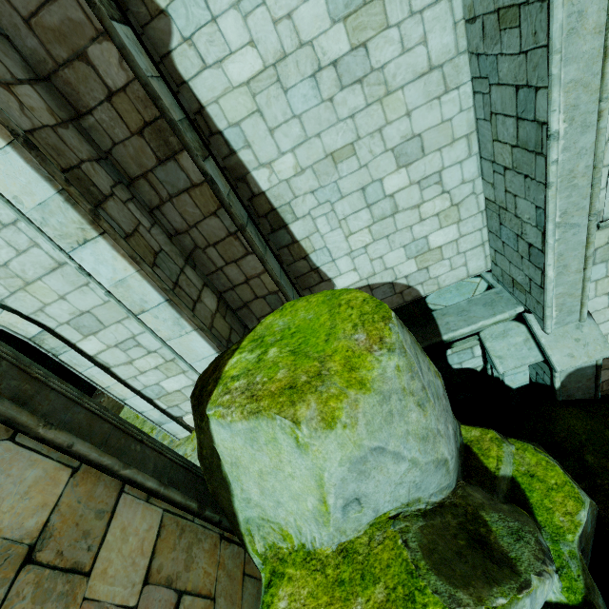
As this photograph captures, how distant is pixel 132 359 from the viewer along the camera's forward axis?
16.1ft

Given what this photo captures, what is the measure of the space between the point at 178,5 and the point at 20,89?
197 cm

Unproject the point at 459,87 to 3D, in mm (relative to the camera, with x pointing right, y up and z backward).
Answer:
(2113, 2971, -4160)

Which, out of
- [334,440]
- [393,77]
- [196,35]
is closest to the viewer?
[334,440]

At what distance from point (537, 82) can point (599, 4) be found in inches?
23.1

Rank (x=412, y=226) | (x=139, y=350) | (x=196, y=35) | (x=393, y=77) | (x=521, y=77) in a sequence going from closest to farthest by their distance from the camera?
(x=521, y=77) → (x=196, y=35) → (x=393, y=77) → (x=139, y=350) → (x=412, y=226)

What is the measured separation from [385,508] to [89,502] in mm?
2090

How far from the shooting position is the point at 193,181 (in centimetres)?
400

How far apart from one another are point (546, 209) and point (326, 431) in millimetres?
3749

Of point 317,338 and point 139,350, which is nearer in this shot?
point 317,338

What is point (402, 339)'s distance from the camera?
2.52 m

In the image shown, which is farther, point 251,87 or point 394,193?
point 394,193

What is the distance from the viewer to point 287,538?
2.36m

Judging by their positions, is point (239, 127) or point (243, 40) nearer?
point (243, 40)

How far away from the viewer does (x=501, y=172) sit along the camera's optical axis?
421 cm

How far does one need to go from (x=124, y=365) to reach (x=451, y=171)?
614cm

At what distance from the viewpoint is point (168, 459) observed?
2650 mm

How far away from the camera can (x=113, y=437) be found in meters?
2.27

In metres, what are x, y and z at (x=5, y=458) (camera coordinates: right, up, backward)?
(-1.67, -0.86, -1.70)

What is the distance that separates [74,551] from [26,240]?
137 inches

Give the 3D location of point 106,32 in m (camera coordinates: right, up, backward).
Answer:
(-2.02, 2.76, -3.10)

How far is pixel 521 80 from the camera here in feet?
10.4

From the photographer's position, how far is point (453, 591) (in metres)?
1.94
